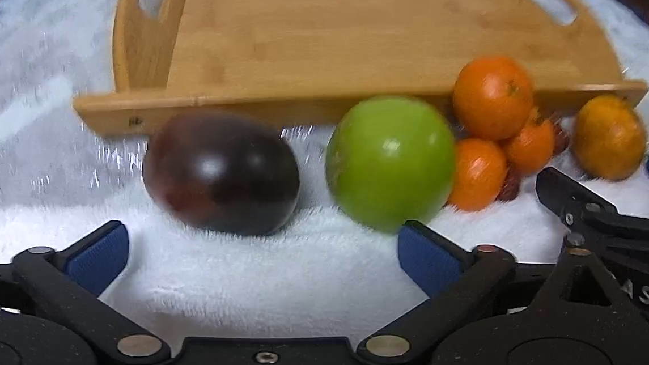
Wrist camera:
For someone opposite the camera, to bring the green apple seen at column 390, row 161 closer to the dark purple fruit seen at column 222, row 181, should I say move it to your left or right?
Right.
Turn the photo upside down with a half-turn. Is the green apple seen at column 390, row 161 then to the right or left of the dark purple fruit seen at column 222, row 181?
Left.
